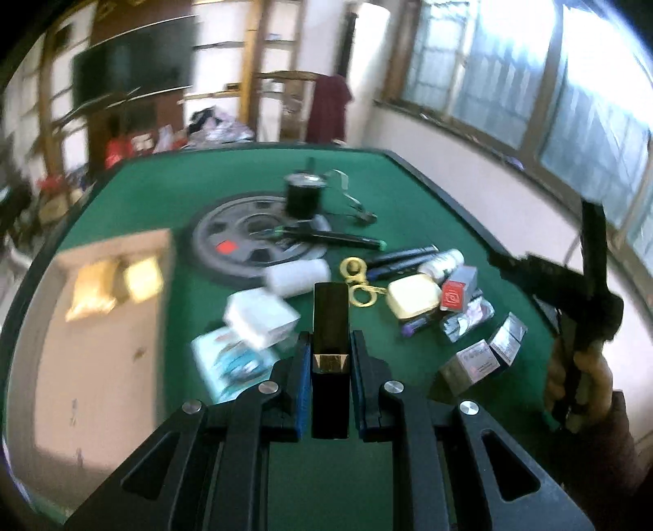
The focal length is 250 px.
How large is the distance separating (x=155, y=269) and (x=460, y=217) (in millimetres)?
537

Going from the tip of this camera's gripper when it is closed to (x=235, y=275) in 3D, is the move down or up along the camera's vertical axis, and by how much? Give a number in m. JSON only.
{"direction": "up", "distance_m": 0.037}

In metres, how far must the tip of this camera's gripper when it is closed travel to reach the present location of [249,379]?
0.085

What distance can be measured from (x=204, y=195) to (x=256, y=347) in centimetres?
32.0

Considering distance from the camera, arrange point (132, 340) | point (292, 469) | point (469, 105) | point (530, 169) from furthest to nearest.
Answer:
point (469, 105)
point (530, 169)
point (132, 340)
point (292, 469)

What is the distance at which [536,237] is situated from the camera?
83.0 centimetres

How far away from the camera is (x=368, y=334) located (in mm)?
243

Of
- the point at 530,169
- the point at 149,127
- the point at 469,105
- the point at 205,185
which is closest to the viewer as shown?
the point at 205,185

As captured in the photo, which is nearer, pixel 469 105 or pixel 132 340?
pixel 132 340

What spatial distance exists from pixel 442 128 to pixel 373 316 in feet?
4.787

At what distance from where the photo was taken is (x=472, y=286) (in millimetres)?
272

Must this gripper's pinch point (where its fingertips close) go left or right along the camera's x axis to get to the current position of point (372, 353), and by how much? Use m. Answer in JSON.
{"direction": "right", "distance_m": 0.042}

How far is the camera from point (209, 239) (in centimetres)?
30.7

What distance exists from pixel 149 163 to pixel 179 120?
158.5 centimetres

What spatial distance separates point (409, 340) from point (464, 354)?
0.205 ft

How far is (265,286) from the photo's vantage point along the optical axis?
0.266 meters

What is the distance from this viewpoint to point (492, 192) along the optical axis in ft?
3.297

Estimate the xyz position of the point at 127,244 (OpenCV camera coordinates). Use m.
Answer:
(-0.243, -0.040, 0.232)

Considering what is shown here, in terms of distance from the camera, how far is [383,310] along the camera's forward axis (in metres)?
0.268

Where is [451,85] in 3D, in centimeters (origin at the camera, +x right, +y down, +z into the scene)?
(76.2, -118.1, 106.5)

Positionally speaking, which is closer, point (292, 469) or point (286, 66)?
point (292, 469)

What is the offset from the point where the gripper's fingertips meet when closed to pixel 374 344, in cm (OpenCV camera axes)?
(4.5, 3.0, 10.5)

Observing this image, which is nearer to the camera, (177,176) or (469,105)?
(177,176)

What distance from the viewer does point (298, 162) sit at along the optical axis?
1.789 ft

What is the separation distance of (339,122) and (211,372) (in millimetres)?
1252

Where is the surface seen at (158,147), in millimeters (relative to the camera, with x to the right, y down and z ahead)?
(-1218, -937, 1319)

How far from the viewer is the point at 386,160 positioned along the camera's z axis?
671 millimetres
